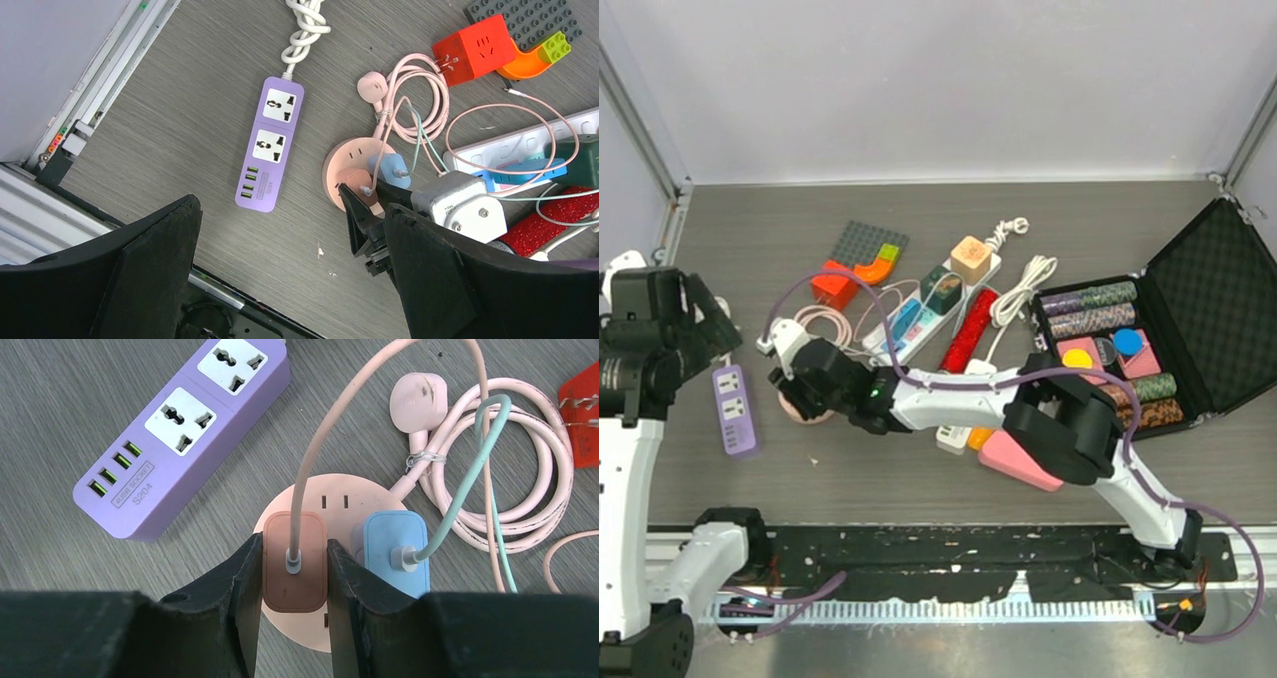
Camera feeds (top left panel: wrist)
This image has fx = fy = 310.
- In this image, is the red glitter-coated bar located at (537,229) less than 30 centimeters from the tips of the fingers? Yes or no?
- No
